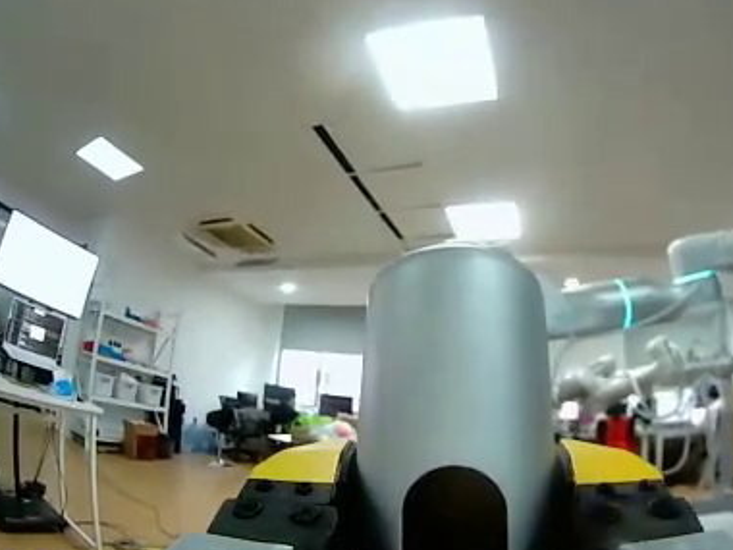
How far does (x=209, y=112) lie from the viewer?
2.501 meters

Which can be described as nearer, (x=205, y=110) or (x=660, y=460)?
(x=205, y=110)

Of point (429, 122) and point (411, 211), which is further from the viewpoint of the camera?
point (411, 211)

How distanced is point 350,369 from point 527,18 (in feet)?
15.442

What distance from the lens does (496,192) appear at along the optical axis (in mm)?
3020

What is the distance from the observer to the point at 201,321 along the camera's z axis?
5.330 metres

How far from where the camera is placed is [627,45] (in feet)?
4.908

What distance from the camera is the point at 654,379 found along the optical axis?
51.11 inches

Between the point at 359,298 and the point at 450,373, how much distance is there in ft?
18.167

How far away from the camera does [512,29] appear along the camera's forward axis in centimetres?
162.7

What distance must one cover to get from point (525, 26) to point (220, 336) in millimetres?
5328

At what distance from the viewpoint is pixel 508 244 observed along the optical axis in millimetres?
3822

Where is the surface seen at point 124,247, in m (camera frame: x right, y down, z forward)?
(-3.016, -0.306, 4.380)

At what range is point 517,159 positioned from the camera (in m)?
2.596

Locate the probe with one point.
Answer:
[458, 487]

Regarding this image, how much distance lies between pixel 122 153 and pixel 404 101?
2.510 metres

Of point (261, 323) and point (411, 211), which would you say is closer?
point (411, 211)

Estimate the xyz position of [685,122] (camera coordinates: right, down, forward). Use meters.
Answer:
(1.920, -0.978, 1.829)
